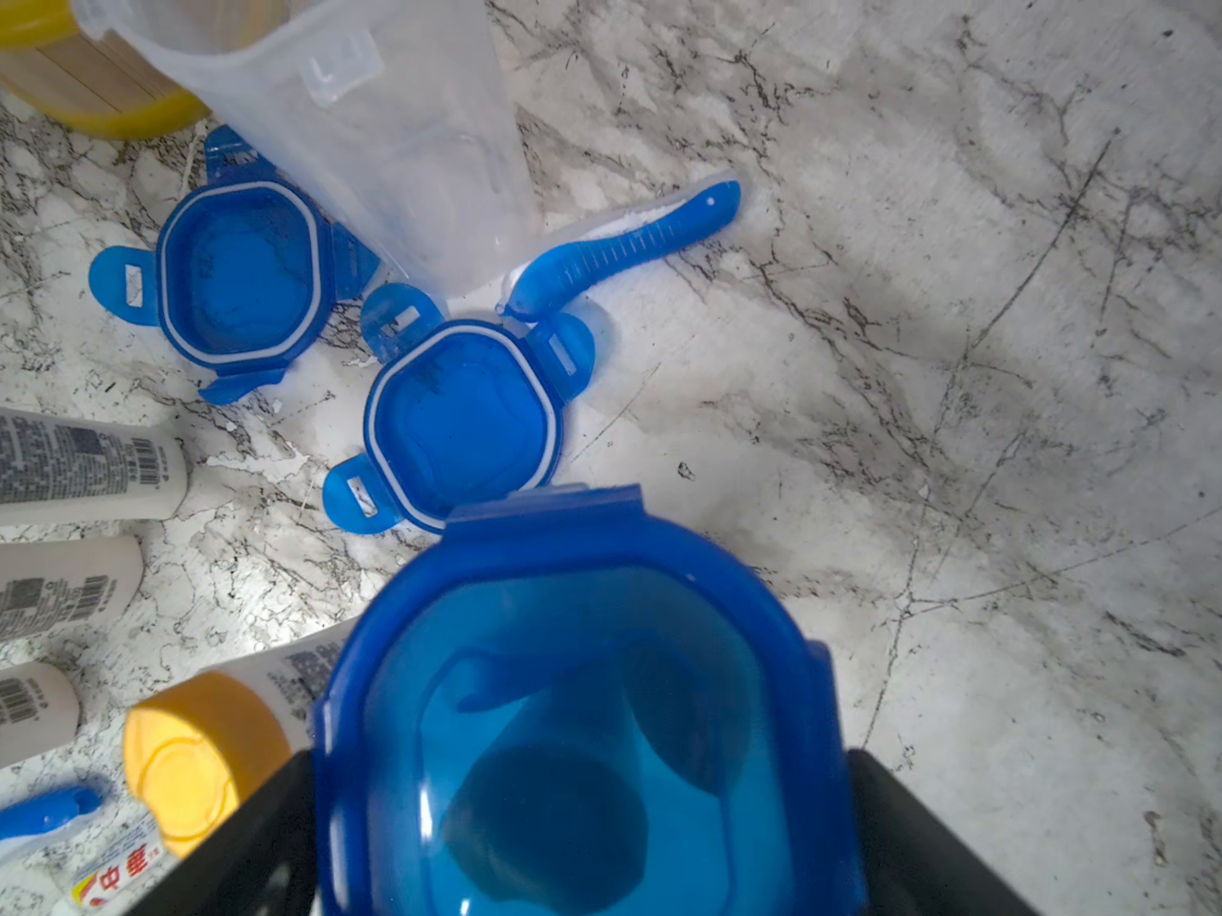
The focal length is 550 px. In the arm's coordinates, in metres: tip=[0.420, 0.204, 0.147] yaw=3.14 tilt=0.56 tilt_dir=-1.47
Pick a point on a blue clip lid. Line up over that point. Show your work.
Blue clip lid: at (252, 267)
Where the gripper would land: (607, 634)
Error right in the picture: about -0.164 m
Error up in the picture: about 0.154 m
Picture right, in the arm's axes = (cos(yaw), sin(yaw)) = (cos(3.14), sin(3.14)) = (-1.000, 0.002)
Picture up, in the arm's axes = (-sin(yaw), cos(yaw)) = (-0.002, -1.000)
Move = error right * picture right + error up * picture up = -0.164 * (-1.000, 0.002) + 0.154 * (-0.002, -1.000) = (0.164, -0.154) m
Goal = tip + move = (0.420, 0.204) + (0.164, -0.154) = (0.584, 0.050) m
Length of the move = sqrt(0.164^2 + (-0.154)^2) = 0.225 m
Already lined up (within 0.02 m)? 0.225 >= 0.02, so no
